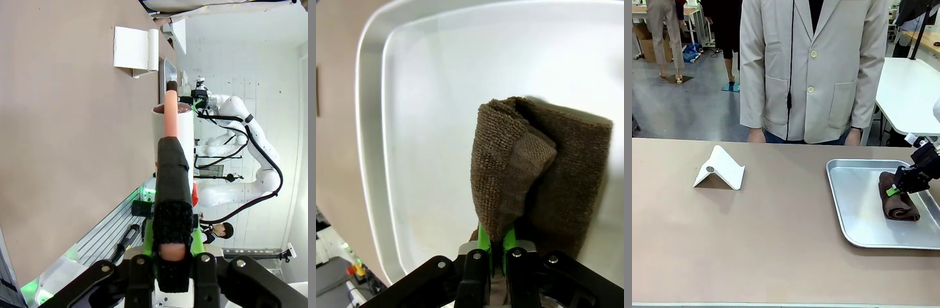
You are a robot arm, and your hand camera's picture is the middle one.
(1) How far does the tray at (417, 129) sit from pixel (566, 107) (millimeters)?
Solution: Around 134 mm.
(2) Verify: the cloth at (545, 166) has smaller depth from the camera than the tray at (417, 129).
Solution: Yes.
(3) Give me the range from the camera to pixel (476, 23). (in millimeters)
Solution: Around 149 mm.
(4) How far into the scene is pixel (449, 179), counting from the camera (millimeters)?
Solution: Around 201 mm.
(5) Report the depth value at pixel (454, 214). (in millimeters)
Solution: Around 208 mm.
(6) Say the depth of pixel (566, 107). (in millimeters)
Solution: Around 126 mm.
